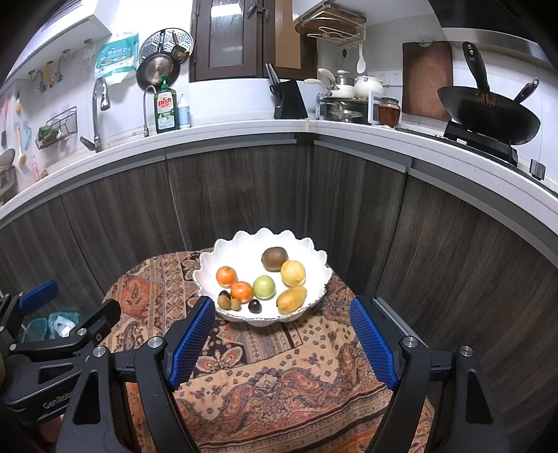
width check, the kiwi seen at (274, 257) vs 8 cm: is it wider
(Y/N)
N
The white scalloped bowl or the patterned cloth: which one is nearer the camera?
Closer: the patterned cloth
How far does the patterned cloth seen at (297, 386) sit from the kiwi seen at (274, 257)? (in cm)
It comes to 28.5 cm.
